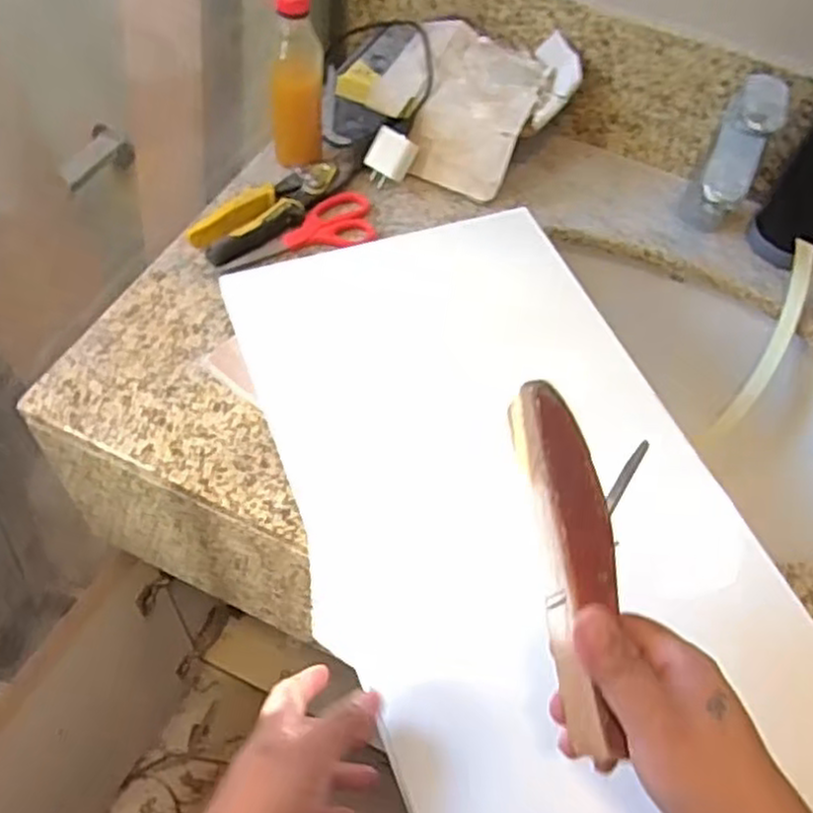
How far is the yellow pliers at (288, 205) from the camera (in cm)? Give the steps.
Edge pixels: (193, 246), (364, 142)
Real size across the view ~ 20.0 cm
Size in pixels = sqrt((364 - 193)**2 + (246 - 142)**2) = 200 px
Focal length ~ 740 px
Distance from the camera = focal length * real size / size in pixels = 740 * 20.0 / 200 = 74.0 cm
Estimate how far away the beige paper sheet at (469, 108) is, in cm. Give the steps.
Edge pixels: (502, 46), (443, 188)
Real size across the view ~ 16.5 cm
Size in pixels = sqrt((502 - 443)**2 + (188 - 46)**2) = 154 px
Distance from the camera = focal length * real size / size in pixels = 740 * 16.5 / 154 = 79.3 cm
